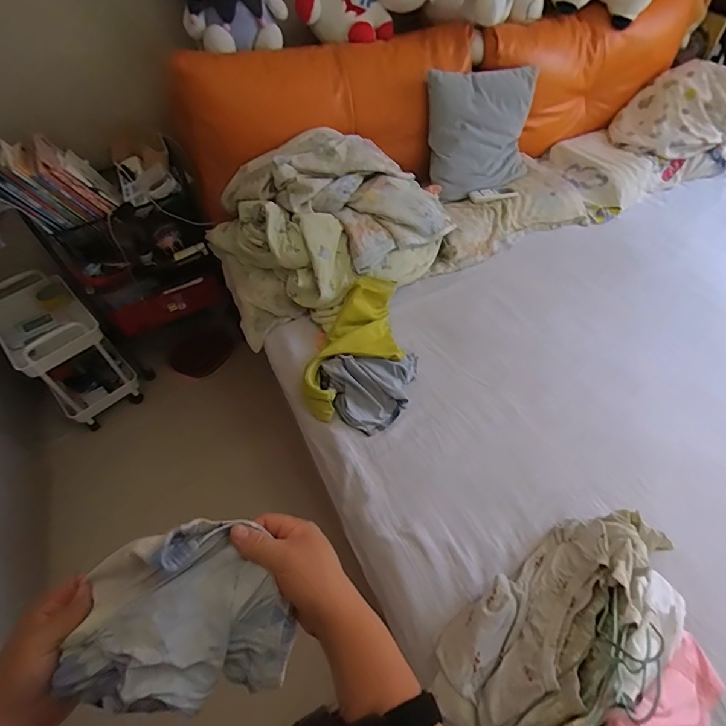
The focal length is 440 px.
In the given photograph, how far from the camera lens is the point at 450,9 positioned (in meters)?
1.23

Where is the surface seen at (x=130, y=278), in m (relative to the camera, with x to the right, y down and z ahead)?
(-0.778, -0.282, 1.481)

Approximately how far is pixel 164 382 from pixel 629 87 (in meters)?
2.08

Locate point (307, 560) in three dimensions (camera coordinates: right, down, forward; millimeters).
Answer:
(-46, 164, 368)

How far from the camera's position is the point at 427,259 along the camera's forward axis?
1287mm

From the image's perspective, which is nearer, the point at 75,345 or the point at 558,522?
the point at 558,522

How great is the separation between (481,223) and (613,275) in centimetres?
42.3

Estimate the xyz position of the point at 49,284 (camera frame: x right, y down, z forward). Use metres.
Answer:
(-1.125, -0.280, 1.586)

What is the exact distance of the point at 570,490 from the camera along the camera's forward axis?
0.93 meters

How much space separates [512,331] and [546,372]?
0.16 m

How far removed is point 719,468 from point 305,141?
122.7cm

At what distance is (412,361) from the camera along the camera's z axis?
1119 mm

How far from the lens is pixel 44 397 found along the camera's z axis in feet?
4.88

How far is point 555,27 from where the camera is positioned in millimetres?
1379

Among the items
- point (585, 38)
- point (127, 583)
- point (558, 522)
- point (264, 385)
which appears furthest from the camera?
point (264, 385)

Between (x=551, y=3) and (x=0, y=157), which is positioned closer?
(x=0, y=157)

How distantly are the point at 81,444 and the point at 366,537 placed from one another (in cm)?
139.2

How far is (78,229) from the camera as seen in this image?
1246mm

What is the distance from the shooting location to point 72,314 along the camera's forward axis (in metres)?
1.55

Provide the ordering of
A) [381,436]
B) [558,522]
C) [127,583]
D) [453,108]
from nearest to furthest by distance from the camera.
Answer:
[127,583] → [558,522] → [381,436] → [453,108]

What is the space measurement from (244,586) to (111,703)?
159 millimetres

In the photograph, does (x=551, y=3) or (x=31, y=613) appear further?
(x=551, y=3)

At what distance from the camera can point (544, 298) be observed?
49.30 inches
